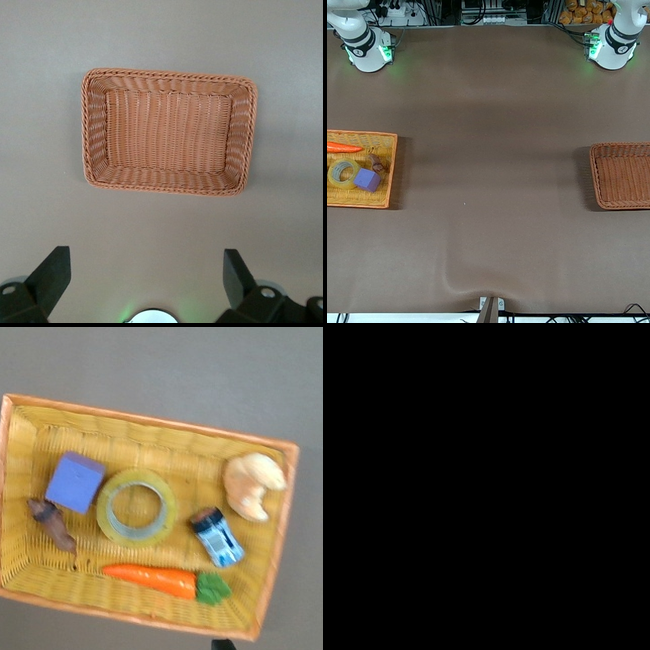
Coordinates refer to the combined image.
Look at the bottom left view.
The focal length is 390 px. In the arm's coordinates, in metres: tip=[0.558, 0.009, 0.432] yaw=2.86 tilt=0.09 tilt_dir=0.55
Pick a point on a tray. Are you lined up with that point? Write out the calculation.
Tray: at (146, 418)
Spot straight below the gripper: (131, 491)
Error right in the image ≈ 0.022 m
Error up in the image ≈ 0.104 m
Image right, in the arm's axes = (cos(yaw), sin(yaw)) = (cos(2.86), sin(2.86)) = (-0.961, 0.278)
Image up, in the arm's axes = (-sin(yaw), cos(yaw)) = (-0.278, -0.961)
Move = error right × image right + error up × image up = 0.022 × (-0.961, 0.278) + 0.104 × (-0.278, -0.961) = (-0.050, -0.094) m
Goal = tip + move = (0.558, 0.009) + (-0.050, -0.094) = (0.508, -0.085) m
Distance to move = √((-0.050)² + (-0.094)²) = 0.106 m
Lined up (within 0.02 m)? 0.106 ≥ 0.02, so no
